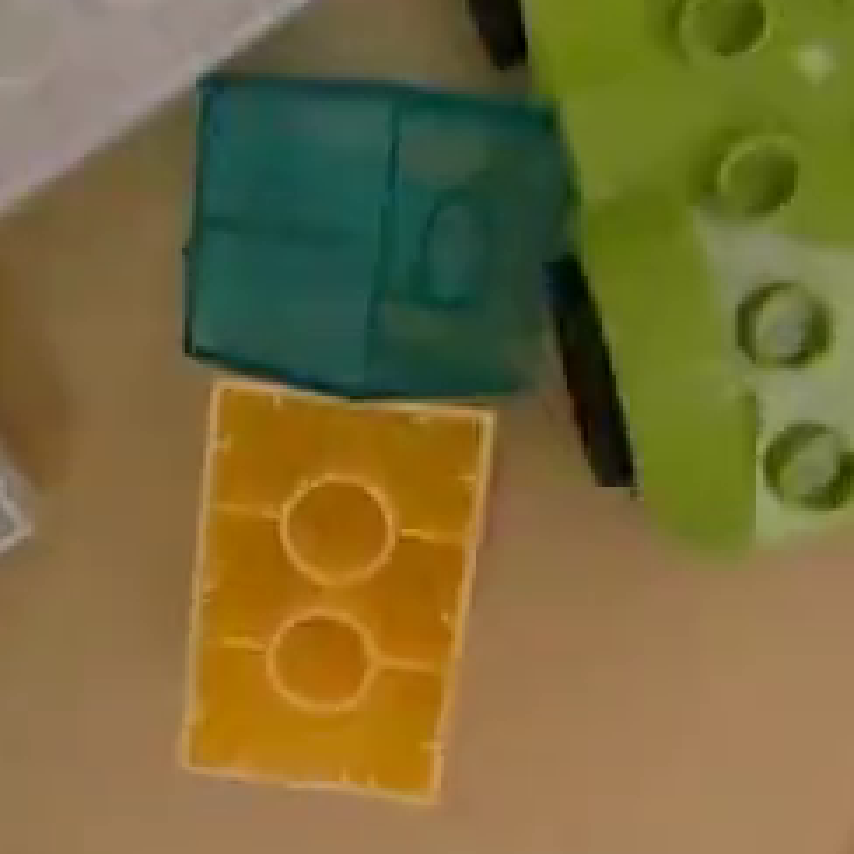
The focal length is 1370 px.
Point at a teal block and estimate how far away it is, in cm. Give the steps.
Pixel: (379, 229)
Edges: (195, 225), (558, 255)
Size in pixels = √((558 - 195)² + (255 - 225)²) = 364 px
Real size ≈ 4.2 cm
Depth = focal length · real size / size in pixels = 1370 · 4.2 / 364 = 15.8 cm
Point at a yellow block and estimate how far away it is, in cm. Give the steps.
Pixel: (341, 526)
Edges: (311, 783), (354, 404)
Size in pixels = √((354 - 311)² + (783 - 404)²) = 381 px
Real size ≈ 4.7 cm
Depth = focal length · real size / size in pixels = 1370 · 4.7 / 381 = 16.9 cm
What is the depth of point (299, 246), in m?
0.158
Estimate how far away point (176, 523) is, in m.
0.185
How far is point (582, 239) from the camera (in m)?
0.147
